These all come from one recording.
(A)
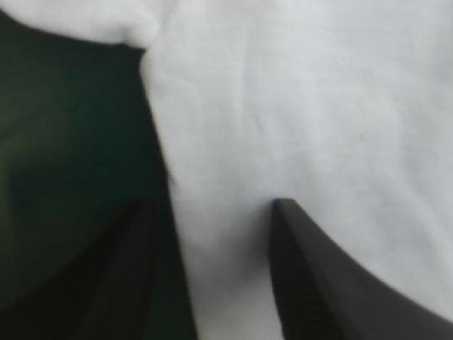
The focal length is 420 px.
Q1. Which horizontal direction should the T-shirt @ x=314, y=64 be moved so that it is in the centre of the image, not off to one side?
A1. Left.

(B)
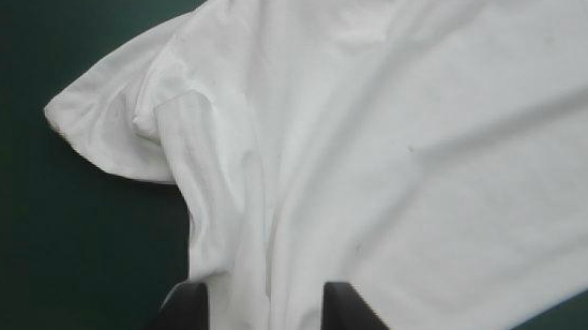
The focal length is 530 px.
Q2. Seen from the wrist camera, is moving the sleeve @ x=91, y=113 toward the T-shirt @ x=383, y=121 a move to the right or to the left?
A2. Right.

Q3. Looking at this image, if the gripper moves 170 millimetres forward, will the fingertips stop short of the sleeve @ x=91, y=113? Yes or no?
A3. Yes.

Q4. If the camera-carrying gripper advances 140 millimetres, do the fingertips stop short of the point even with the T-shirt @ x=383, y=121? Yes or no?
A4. Yes.

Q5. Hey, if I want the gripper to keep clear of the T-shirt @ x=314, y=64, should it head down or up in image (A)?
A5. Down.

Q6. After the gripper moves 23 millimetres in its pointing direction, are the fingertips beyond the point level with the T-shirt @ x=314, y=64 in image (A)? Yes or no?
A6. Yes.

